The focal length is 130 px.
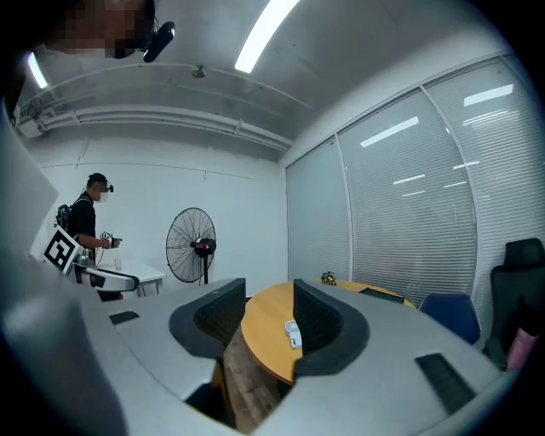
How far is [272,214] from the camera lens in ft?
8.04

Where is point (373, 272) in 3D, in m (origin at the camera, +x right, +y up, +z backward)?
(0.971, -0.546, -0.982)

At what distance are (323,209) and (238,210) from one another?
4.497 feet

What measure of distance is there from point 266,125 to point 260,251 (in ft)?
8.82

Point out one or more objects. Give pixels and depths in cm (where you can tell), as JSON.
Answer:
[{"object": "small fan", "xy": [293, 333], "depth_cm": 41.4}, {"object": "person", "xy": [86, 224]}]

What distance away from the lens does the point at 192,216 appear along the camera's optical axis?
125.5 centimetres

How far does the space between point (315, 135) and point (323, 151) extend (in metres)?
0.37

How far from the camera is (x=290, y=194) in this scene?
233.3 centimetres

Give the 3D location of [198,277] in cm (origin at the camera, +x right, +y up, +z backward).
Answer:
(-81.5, -69.0, -125.6)

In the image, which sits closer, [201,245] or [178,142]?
[201,245]

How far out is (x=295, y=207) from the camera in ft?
7.18

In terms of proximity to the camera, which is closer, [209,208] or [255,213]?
[209,208]

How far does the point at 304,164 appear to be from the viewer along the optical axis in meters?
2.04

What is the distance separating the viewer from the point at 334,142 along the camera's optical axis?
1.51 meters

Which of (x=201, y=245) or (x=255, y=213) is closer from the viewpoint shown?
(x=201, y=245)

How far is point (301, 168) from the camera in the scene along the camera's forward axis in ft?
6.95

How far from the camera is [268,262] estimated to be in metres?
2.23

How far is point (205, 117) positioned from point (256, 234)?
2.09 m
